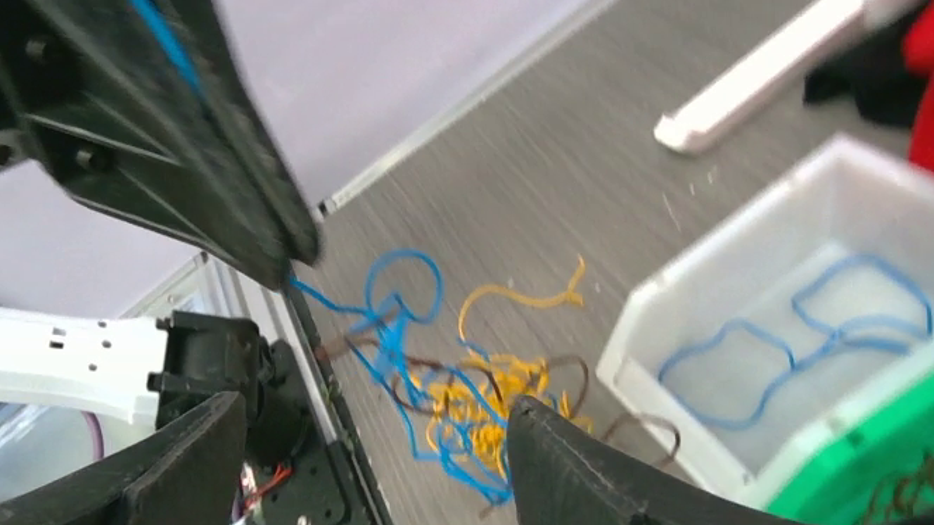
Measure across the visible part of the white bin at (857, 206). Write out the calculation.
Actual span ≈ 12.4 cm
Edge pixels: (727, 219), (874, 409)
Apparent span = √((874 − 727)² + (409 − 219)²) = 240 px
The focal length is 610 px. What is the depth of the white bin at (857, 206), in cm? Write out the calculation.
Distance from the camera = focal length × actual span ÷ apparent span = 610 × 12.4 ÷ 240 = 31.5 cm
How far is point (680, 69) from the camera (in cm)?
50.8
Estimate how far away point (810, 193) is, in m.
0.336
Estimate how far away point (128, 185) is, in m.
0.166
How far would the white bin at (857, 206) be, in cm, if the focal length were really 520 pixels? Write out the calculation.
Distance from the camera = focal length × actual span ÷ apparent span = 520 × 12.4 ÷ 240 = 26.9 cm
